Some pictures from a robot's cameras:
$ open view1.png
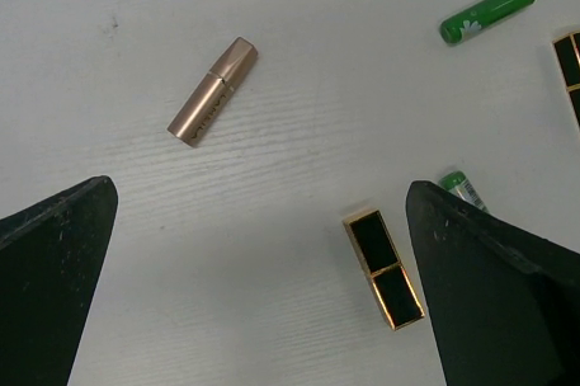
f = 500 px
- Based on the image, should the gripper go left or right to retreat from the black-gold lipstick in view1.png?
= left
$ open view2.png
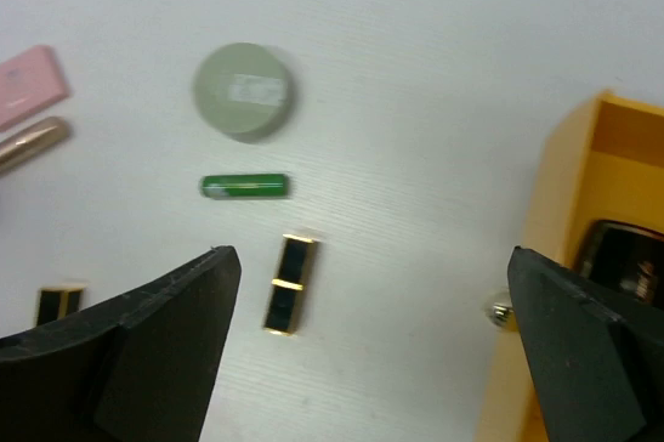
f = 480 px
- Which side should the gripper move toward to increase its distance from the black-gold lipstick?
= right
